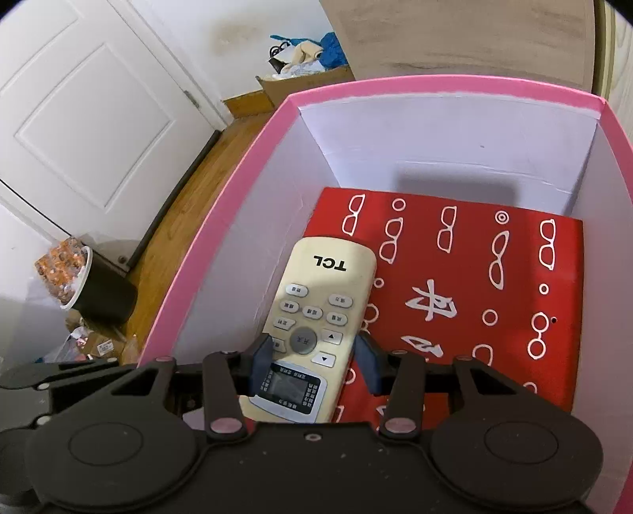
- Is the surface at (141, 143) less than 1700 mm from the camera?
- yes
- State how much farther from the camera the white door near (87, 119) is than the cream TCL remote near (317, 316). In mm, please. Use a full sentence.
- The depth offset of the white door near (87, 119) relative to the cream TCL remote near (317, 316) is 528 mm.
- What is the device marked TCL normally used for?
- It is normally used to control an appliance, such as an air conditioner, from a distance.
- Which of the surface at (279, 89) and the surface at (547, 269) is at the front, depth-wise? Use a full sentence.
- Checking the surface at (279, 89) against the surface at (547, 269), the one with less depth is the surface at (547, 269).
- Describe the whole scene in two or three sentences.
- A black gripper reaches into a pink-rimmed box with pale inner walls, where a handheld device with buttons lies partly on a red item patterned with white glasses shapes. Beyond the box are a wooden-looking floor, a white door, a filled dark bin and a cardboard box of assorted items.
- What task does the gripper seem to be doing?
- It seems to be picking up a remote control from the box or placing it there.
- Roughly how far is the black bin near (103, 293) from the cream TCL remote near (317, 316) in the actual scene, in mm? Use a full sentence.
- Taking depth into account, the black bin near (103, 293) and the cream TCL remote near (317, 316) are 908 mm apart.
